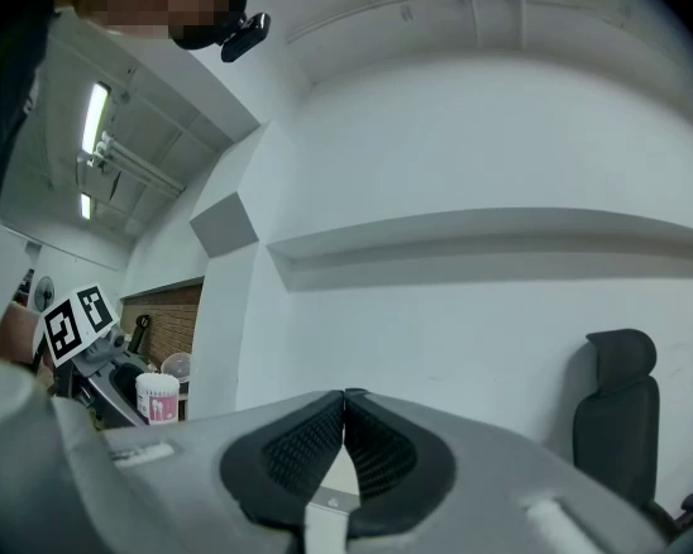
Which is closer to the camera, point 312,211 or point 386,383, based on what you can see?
point 386,383

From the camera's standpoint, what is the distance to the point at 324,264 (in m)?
0.770

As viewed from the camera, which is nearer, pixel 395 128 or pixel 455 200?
pixel 455 200

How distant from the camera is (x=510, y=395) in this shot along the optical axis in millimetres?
382

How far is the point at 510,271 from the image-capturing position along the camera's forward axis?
19.41 inches

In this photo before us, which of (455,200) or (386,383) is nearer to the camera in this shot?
(455,200)

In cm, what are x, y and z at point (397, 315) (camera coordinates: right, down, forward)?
(16.6, 12.3, 59.4)

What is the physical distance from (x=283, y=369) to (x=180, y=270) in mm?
1215

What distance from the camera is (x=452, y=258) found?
582 millimetres

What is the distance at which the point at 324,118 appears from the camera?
911 mm

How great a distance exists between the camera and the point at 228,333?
0.616 m

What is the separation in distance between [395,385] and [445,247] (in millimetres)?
477

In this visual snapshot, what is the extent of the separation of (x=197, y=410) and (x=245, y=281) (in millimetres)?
616

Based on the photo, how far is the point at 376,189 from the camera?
23.02 inches

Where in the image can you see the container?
(157, 397)

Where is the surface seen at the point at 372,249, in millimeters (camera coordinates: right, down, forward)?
(97, -102, 705)

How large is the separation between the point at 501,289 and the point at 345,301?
51.6cm

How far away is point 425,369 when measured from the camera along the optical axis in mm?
505
